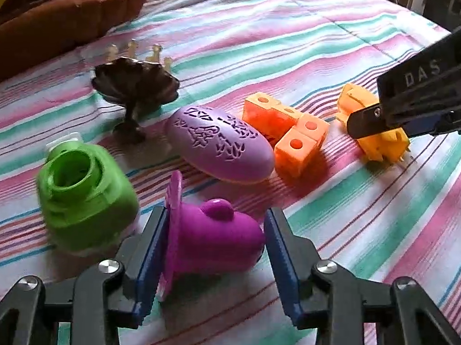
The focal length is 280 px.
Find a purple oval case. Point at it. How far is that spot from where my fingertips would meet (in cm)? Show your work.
Where the fingertips would meet: at (216, 211), depth ≈ 13.1 cm
Purple oval case: at (218, 144), depth ≈ 15.5 cm
Forward = object depth − fingertip depth = 15.5 − 13.1 = 2.4 cm
Right of the fingertips ≈ 0.1 cm
Down from the fingertips ≈ -3.2 cm
Straight-line distance = √(forward² + right² + down²) = √(2.4² + 0.1² + (-3.2)²) = 4.0 cm
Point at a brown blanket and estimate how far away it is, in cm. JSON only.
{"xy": [41, 18], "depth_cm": 25.5}
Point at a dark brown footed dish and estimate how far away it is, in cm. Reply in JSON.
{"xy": [133, 91], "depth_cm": 17.9}
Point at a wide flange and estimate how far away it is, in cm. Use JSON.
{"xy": [173, 234], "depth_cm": 9.0}
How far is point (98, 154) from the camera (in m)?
0.138
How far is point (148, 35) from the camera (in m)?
0.312
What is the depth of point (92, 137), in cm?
19.4
